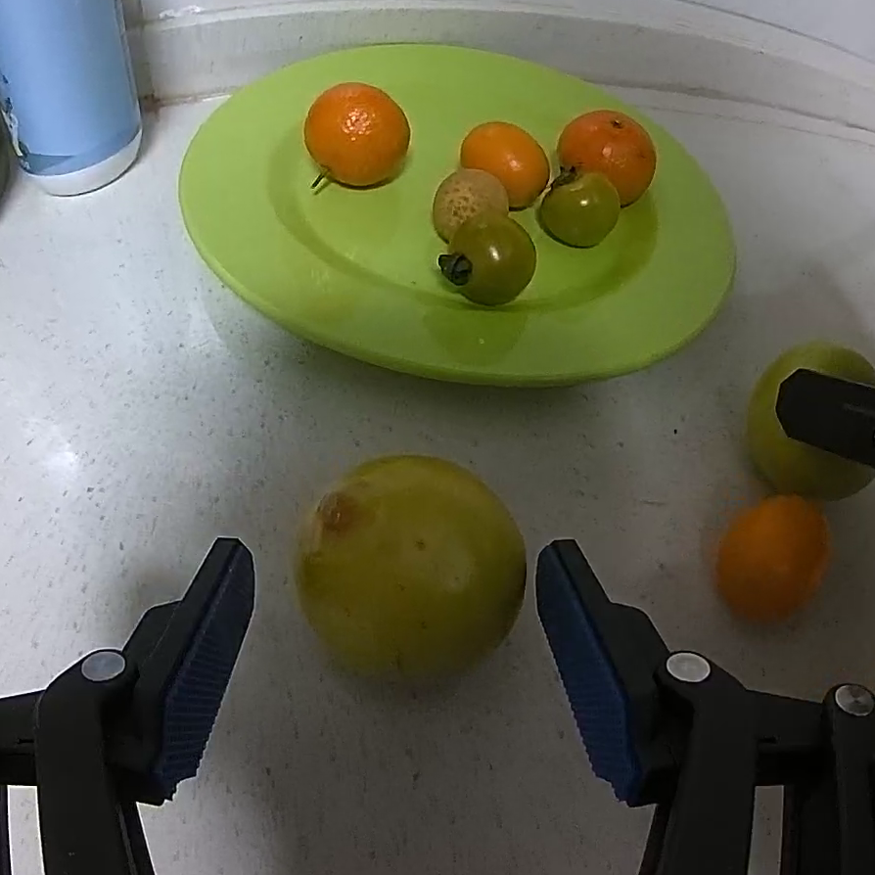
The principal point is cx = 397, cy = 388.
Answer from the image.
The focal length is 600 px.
Taking the camera as the origin, where is the white pump bottle? Express it as x, y, z in cm along x right, y down, z forward. (-12.5, -13.4, 16.1)
